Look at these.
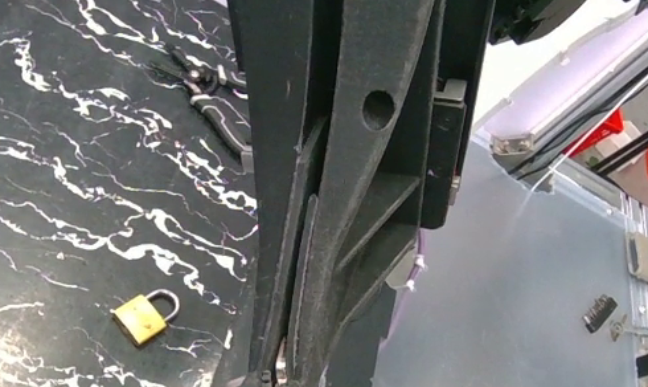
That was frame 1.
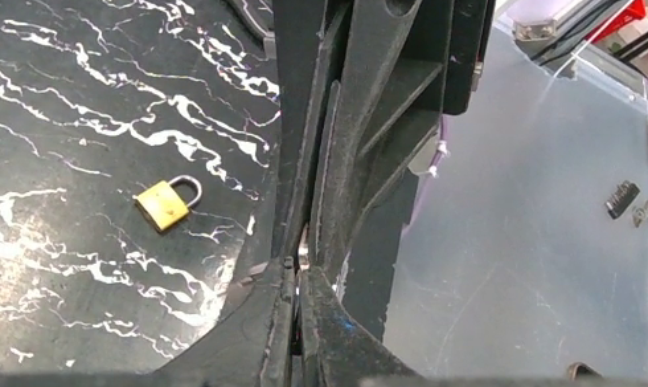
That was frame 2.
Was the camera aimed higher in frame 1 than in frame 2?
yes
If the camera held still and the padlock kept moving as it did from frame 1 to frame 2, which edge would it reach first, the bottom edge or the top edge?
the top edge
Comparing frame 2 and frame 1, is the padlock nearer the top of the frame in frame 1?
no
